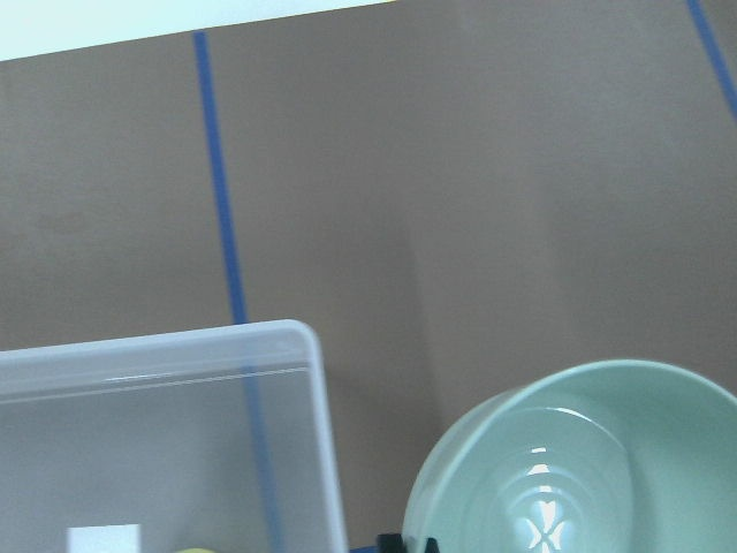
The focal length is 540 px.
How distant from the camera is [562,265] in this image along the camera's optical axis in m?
0.368

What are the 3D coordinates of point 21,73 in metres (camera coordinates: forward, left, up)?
(0.418, 0.273, 0.162)

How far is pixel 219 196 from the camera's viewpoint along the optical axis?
388 millimetres

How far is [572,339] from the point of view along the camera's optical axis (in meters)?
0.357

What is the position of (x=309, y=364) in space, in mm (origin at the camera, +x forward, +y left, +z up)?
(358, 40, -57)

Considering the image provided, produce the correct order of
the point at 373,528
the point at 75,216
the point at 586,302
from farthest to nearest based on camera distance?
the point at 75,216 → the point at 586,302 → the point at 373,528

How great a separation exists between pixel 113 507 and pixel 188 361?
113mm

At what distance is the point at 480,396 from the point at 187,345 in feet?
0.613

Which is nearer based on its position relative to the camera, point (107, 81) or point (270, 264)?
point (270, 264)

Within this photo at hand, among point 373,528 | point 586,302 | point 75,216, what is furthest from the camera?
point 75,216

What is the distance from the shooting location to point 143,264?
37.9cm

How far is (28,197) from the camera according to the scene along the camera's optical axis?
1.294 ft

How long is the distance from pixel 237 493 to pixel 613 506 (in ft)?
0.744

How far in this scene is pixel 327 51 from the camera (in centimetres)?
41.2

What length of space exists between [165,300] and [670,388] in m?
0.309

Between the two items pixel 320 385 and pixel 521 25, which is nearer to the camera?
pixel 320 385

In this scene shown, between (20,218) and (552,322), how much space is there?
38.7cm

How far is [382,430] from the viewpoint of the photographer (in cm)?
34.8

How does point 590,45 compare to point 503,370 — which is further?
point 590,45

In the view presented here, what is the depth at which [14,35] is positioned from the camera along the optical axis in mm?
425

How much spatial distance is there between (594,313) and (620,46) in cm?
20.8

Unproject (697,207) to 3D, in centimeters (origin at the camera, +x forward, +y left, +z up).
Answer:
(37.3, -22.9, 5.0)

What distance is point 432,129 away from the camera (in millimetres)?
394
